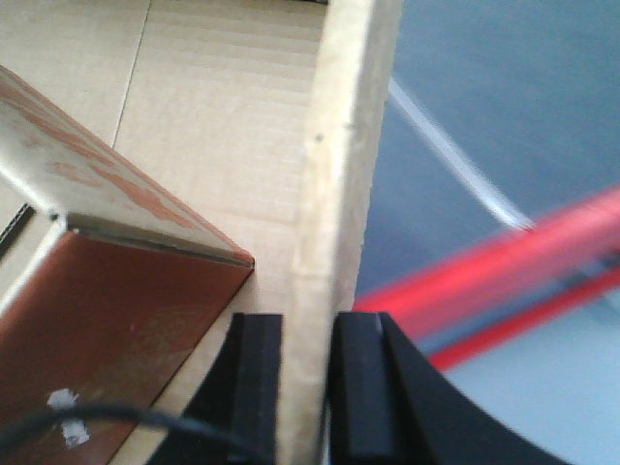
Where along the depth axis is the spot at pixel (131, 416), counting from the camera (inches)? The camera is 3.7in from the spot at pixel (131, 416).
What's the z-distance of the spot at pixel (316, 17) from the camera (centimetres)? Roughly 29.7cm.
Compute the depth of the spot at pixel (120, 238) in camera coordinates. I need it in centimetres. Maybe 13.3cm.
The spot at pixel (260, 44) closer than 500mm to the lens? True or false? true
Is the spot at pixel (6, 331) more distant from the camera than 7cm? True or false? true
